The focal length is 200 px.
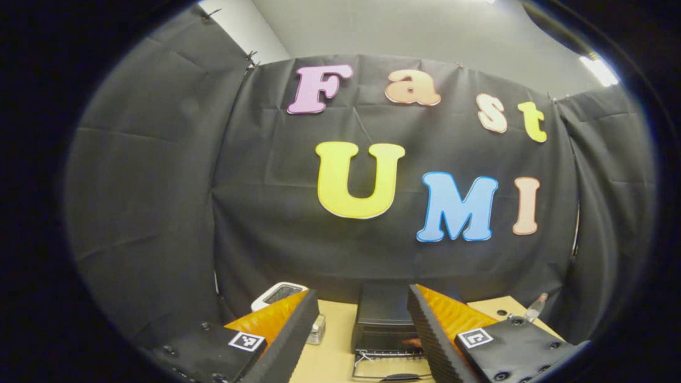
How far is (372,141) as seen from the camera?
31.24 inches

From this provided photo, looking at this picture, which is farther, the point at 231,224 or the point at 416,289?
the point at 231,224

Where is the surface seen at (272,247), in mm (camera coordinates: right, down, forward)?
(-304, 275, 808)

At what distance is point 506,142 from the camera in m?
0.690

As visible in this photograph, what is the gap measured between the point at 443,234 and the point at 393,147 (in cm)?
45.6

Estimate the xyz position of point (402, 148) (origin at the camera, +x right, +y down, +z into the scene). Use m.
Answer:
(0.250, -0.204, 0.770)

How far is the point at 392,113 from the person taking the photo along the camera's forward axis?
0.785 meters

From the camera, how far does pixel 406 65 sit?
0.777 meters

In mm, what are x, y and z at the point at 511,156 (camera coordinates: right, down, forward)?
(808, -207, 686)

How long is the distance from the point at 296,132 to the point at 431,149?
58.4cm

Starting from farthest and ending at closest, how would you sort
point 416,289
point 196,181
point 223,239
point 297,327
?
point 223,239 → point 196,181 → point 416,289 → point 297,327

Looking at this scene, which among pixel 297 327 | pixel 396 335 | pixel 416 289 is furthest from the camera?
pixel 396 335

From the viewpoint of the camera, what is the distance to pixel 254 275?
0.823 metres

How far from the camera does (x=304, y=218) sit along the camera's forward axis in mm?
796

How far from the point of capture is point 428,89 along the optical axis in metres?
0.764

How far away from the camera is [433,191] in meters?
0.740

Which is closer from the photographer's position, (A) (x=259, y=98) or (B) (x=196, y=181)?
(B) (x=196, y=181)

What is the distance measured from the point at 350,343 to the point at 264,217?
2.155 feet

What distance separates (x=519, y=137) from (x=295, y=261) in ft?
4.243

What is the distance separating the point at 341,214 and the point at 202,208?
0.626m

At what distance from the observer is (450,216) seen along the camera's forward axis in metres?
0.723

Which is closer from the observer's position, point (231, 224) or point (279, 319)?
point (279, 319)

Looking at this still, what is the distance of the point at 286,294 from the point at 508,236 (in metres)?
0.989
